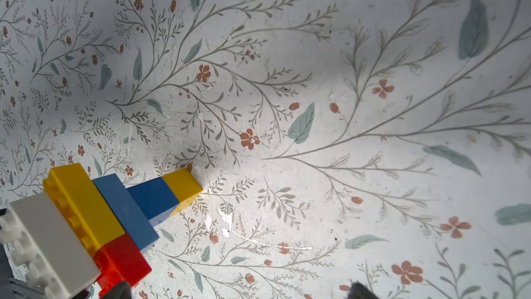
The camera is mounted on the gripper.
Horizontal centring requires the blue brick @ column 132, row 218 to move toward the right.
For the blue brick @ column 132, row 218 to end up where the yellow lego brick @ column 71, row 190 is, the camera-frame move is 3.2 centimeters left, 2.2 centimeters up and 1.9 centimeters back.
